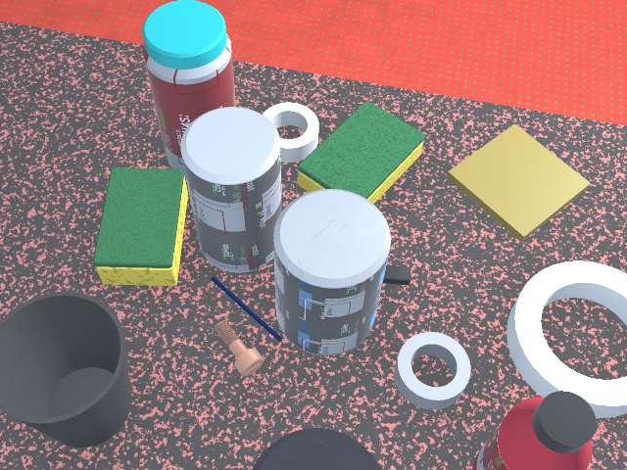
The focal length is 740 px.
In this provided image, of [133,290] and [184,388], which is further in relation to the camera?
[133,290]

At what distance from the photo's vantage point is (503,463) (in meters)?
0.429

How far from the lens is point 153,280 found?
0.556 m

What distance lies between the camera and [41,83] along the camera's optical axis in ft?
2.211

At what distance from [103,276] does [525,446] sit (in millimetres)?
320

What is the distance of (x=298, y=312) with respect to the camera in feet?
1.606

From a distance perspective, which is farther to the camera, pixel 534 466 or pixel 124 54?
pixel 124 54

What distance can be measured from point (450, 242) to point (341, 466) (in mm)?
255

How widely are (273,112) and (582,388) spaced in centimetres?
32.9

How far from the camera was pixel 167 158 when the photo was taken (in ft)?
2.029

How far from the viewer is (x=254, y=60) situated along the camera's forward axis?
1.710 m

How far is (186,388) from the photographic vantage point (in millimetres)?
521

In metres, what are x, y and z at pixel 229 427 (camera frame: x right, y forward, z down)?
(-0.057, 0.507, 0.132)

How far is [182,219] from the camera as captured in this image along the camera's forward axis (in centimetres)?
58.3

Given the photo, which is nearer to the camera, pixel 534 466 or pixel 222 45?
pixel 534 466

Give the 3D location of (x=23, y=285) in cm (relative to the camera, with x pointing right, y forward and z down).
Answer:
(-22.1, 56.2, 3.8)

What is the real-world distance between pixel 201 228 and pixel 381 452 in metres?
0.201
